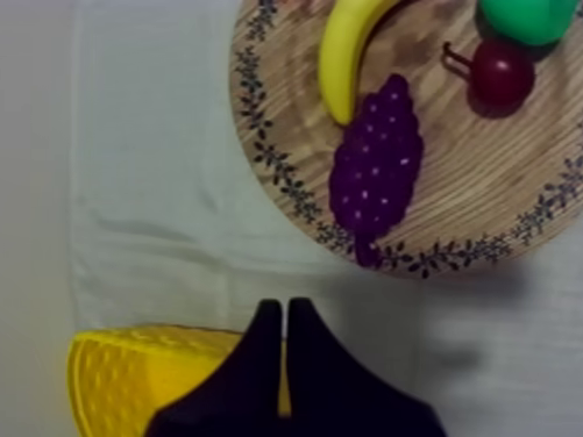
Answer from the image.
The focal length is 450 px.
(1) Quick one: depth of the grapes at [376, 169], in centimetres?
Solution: 29.5 cm.
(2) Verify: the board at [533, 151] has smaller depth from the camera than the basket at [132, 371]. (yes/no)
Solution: Yes.
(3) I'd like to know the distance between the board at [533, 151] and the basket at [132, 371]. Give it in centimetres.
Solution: 44.5 cm.
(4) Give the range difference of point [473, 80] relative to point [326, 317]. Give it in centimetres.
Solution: -10.5 cm.
